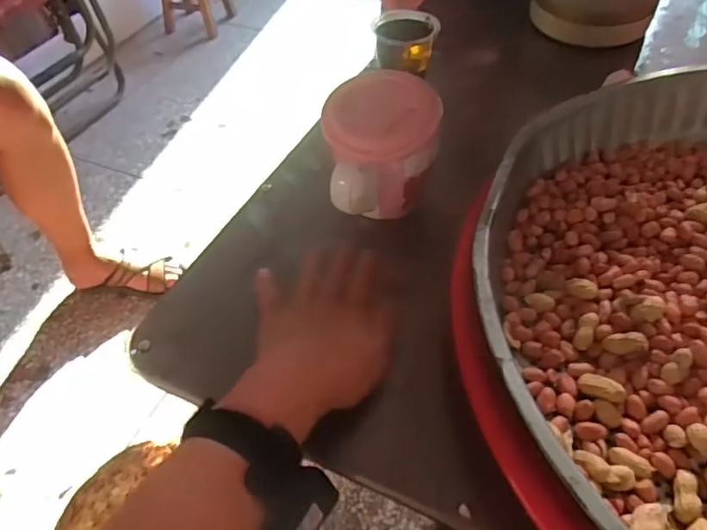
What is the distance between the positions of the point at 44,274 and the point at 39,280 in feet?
0.068

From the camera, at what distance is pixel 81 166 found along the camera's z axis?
1.507m

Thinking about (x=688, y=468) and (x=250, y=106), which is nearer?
(x=688, y=468)

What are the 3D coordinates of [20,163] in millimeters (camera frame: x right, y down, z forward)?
(-569, -174, 952)

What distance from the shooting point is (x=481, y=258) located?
0.362 metres

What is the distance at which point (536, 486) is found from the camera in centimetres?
29.1

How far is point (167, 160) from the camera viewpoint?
154.7 cm

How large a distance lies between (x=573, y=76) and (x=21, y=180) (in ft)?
2.943

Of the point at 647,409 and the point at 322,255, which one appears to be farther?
the point at 322,255

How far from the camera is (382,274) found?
432 mm

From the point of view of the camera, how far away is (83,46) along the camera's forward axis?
5.309ft

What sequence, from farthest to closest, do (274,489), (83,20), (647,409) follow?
(83,20)
(647,409)
(274,489)

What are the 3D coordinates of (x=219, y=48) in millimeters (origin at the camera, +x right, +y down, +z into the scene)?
(-463, -747, 1923)

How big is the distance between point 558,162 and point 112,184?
128.4 centimetres

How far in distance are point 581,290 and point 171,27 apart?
1926 mm

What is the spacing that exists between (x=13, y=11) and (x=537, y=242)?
149.6 centimetres

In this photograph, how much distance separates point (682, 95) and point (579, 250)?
20.2 cm

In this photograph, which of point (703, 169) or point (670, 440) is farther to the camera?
point (703, 169)

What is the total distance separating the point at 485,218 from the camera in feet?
1.276

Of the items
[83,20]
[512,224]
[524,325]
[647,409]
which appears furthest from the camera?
[83,20]

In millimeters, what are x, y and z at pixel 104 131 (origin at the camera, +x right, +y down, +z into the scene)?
(-720, -387, 1613)

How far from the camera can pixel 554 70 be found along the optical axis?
0.690 m

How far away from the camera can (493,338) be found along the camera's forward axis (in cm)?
31.8
